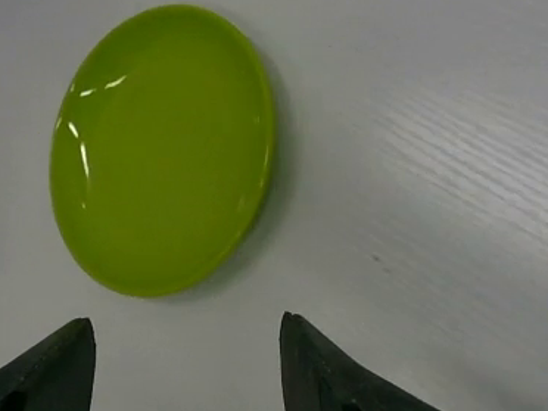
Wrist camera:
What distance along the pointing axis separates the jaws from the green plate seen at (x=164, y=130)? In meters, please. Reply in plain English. Along the gripper's pointing direction, the green plate seen at (x=164, y=130) lies ahead of the fingertips by 0.168 meters.
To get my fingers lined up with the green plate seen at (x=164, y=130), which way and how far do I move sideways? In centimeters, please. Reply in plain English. The lateral offset of the green plate seen at (x=164, y=130) from the gripper fingertips is 1.7 centimeters to the left.
